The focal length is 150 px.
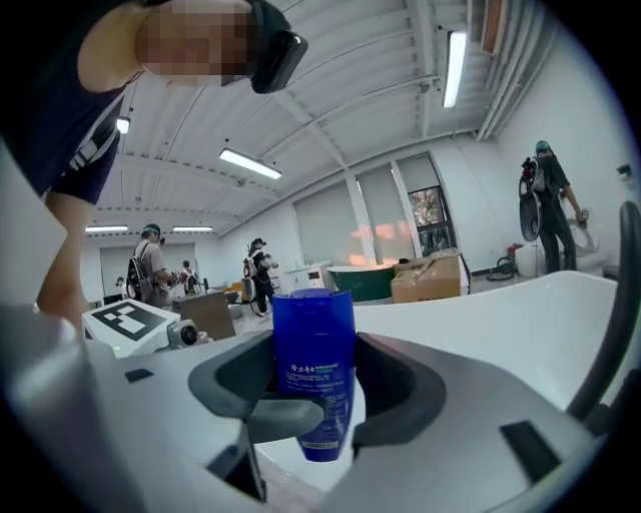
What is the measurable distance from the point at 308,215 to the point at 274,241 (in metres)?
1.22

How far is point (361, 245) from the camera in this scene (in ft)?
10.20

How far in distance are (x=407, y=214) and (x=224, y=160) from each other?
336.8cm

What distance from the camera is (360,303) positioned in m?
2.48

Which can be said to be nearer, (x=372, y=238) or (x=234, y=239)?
(x=372, y=238)

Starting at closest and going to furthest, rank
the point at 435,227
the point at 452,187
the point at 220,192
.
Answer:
the point at 452,187 < the point at 435,227 < the point at 220,192

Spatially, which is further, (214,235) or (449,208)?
(214,235)

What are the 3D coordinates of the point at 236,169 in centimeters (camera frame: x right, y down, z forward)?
(-150.3, -165.3, 234.6)

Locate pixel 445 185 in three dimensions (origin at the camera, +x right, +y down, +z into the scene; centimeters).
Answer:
(229.3, -133.9, 211.1)

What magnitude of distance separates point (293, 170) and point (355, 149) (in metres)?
1.30

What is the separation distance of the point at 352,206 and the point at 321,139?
150.8cm

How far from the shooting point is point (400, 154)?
241.3cm

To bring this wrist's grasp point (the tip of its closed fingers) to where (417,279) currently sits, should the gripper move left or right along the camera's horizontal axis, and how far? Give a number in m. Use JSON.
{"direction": "right", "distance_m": 1.030}

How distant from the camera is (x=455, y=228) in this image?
215.2cm

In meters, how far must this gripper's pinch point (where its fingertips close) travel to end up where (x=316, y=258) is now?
3.52

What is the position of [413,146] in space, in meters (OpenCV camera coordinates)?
(1.839, -2.200, 2.259)

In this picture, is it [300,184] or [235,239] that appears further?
[235,239]

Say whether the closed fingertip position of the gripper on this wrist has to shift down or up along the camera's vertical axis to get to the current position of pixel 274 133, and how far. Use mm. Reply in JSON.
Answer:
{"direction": "up", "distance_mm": 1912}

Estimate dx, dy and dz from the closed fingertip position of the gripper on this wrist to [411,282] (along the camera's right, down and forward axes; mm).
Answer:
(976, 182, 1328)

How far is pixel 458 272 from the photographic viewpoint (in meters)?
1.09

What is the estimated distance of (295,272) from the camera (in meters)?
3.23

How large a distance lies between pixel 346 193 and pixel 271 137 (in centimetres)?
186.1

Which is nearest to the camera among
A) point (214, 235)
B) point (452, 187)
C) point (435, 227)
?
point (452, 187)

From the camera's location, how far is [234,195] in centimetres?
317.9

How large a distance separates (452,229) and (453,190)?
28.83 inches

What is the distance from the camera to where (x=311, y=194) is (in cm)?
351.6

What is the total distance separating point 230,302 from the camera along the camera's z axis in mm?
4328
